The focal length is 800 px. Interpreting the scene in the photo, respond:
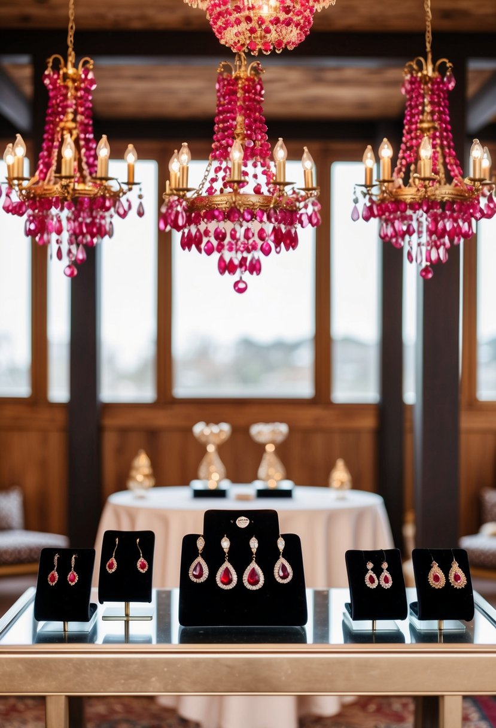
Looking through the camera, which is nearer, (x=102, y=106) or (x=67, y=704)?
(x=67, y=704)

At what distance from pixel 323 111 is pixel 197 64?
5.24 feet

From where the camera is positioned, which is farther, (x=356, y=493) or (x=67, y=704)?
(x=356, y=493)

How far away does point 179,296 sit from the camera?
5770mm

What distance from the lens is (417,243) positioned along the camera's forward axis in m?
2.53

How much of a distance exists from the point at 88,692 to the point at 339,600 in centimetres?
81

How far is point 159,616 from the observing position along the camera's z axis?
2.22 meters

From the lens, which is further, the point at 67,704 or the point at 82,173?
the point at 82,173

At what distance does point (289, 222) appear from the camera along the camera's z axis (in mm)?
2264

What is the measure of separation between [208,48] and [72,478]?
8.54 feet

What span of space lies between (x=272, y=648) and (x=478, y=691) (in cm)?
51

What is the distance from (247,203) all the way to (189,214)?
180 mm

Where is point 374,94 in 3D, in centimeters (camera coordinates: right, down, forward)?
(81, -172, 514)

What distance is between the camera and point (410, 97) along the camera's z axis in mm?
2646

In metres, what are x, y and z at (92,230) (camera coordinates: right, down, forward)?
(-0.50, -0.43, 2.59)

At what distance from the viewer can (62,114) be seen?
105 inches

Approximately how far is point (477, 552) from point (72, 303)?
2877mm

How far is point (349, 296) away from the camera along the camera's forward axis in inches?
228

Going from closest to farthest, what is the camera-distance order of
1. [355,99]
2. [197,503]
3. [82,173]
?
[82,173] < [197,503] < [355,99]

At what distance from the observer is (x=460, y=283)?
421cm

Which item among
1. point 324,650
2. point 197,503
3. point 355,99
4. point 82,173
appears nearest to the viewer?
point 324,650

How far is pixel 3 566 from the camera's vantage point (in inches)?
188

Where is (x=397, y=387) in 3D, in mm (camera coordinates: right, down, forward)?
(1044, 161, 5594)
